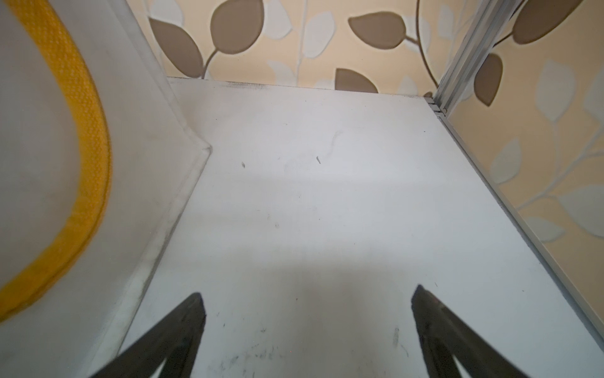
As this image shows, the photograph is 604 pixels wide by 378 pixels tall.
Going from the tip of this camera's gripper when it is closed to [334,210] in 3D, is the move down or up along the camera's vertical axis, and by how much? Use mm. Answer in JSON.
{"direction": "up", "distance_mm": 26}

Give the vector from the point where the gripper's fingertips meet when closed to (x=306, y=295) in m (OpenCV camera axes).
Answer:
(0.002, 0.035, 0.084)

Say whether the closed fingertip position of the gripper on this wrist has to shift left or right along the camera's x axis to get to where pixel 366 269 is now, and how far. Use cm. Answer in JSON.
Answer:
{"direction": "right", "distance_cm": 5.9}

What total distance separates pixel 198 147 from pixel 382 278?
0.857 feet

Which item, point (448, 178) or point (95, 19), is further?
point (448, 178)

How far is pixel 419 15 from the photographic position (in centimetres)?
36.6

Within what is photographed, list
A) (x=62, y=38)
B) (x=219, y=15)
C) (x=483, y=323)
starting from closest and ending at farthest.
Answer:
(x=62, y=38) < (x=483, y=323) < (x=219, y=15)

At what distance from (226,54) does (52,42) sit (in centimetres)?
33.3

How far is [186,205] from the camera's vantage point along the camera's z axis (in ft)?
0.754

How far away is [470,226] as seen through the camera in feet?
0.792

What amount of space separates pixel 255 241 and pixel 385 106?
351 mm

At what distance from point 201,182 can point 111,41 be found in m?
0.136

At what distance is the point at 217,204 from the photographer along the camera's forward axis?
9.14 inches

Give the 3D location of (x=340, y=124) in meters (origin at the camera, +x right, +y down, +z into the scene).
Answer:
(0.063, -0.098, 0.355)

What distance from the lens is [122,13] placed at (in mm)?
172

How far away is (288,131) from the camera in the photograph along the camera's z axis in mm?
330

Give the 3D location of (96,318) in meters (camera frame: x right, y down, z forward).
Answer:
(-0.148, 0.088, 0.151)

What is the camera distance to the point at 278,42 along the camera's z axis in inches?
15.54

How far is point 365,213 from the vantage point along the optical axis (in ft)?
0.790

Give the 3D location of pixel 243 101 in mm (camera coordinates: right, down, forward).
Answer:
(-106, -142, 377)

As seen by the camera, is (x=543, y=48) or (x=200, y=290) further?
(x=543, y=48)

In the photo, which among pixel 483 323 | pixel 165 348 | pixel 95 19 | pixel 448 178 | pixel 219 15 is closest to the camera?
pixel 165 348

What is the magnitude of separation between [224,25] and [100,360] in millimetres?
444

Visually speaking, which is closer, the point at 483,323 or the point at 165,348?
the point at 165,348

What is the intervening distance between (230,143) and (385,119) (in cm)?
26.6

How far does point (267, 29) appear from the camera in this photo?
38.2 centimetres

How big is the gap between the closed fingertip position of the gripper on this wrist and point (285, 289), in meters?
0.093
